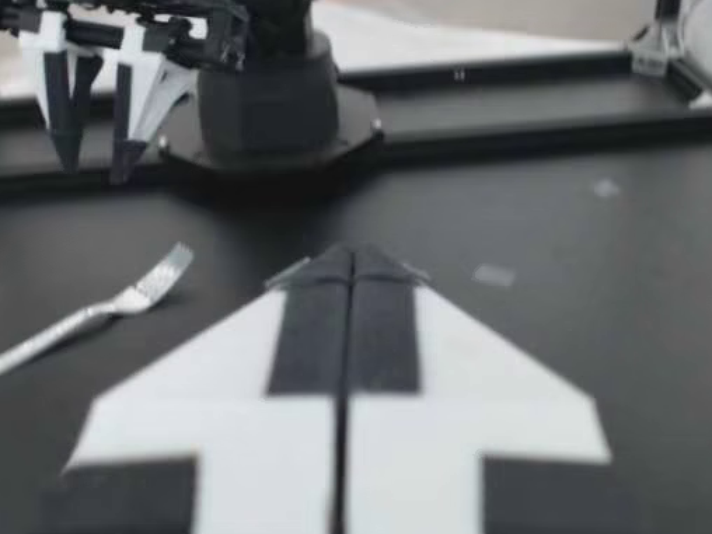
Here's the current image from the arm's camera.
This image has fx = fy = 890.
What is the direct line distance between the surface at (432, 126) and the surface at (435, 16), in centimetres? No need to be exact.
30
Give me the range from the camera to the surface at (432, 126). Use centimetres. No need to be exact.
87
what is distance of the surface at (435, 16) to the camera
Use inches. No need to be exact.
44
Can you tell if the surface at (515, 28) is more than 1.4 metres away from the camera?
No
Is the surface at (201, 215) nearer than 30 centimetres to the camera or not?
No
